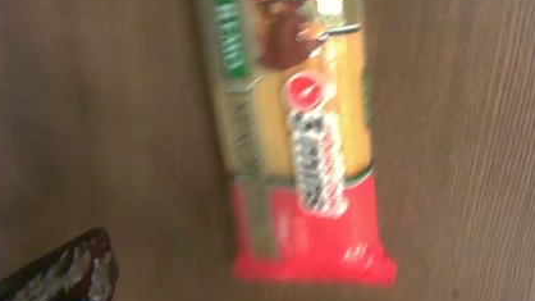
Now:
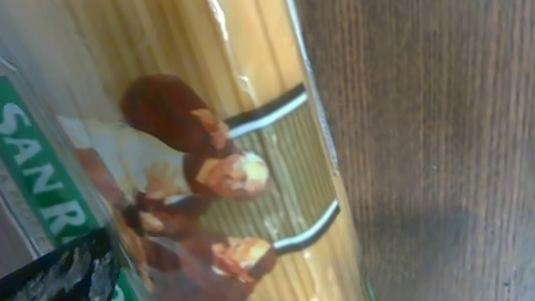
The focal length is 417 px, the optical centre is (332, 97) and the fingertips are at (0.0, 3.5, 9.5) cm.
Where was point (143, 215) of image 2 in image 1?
[272, 5]
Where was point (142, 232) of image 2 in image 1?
[268, 16]
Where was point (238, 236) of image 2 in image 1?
[313, 22]
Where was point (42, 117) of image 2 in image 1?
out of view
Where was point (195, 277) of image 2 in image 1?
[287, 43]
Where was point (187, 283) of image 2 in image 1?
[282, 47]
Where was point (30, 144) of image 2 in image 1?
out of view
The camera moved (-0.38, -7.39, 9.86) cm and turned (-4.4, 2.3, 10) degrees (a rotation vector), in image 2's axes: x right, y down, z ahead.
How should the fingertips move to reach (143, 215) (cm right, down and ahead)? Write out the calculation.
In image 1: (272, 5)
Lens distortion: small
Corrected for the turn = (272, 5) rotated by (4.4, -2.3, -10) degrees = (235, -16)
Disparity in y = -16 − 215 = -231 px
Pixels from centre = -16 − 97 = -113 px
Depth = (focal length × move down − pixels from centre × move ahead) ÷ disparity = (417 × (-7.39) − (-113) × 9.86) ÷ (-231) = (-3081.63 − (-1114.18)) ÷ (-231) = -1967.45 ÷ (-231) = 8.5 cm
Right of the camera = (x − centre x) × depth ÷ focal length = (143 − 332) × 8.5 ÷ 417 = -3.9 cm
Down from the camera = (y − centre y) × depth ÷ focal length = (215 − 97) × 8.5 ÷ 417 = 2.4 cm
From the fingertips = (right, down, depth) − fingertips = (-3.9, 2.4, 8.5) − (0.0, 3.5, 9.5) = (-3.9, -1.1, -1.0) cm
Would the fingertips close on that exact spot? maybe
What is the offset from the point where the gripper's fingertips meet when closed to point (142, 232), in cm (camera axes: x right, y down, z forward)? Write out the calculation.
In image 1: (268, 16)
Lens distortion: small
Corrected for the turn = (268, 16) rotated by (4.4, -2.3, -10) degrees = (233, -4)
Disparity in y = -4 − 232 = -236 px
Pixels from centre = -4 − 97 = -101 px
Depth = (focal length × move down − pixels from centre × move ahead) ÷ disparity = (417 × (-7.39) − (-101) × 9.86) ÷ (-236) = (-3081.63 − (-995.86)) ÷ (-236) = -2085.77 ÷ (-236) = 8.8 cm
Right of the camera = (x − centre x) × depth ÷ focal length = (142 − 332) × 8.8 ÷ 417 = -4.0 cm
Down from the camera = (y − centre y) × depth ÷ focal length = (232 − 97) × 8.8 ÷ 417 = 2.8 cm
From the fingertips = (right, down, depth) − fingertips = (-4.0, 2.8, 8.8) − (0.0, 3.5, 9.5) = (-4.0, -0.7, -0.7) cm
Would the fingertips close on that exact spot? maybe
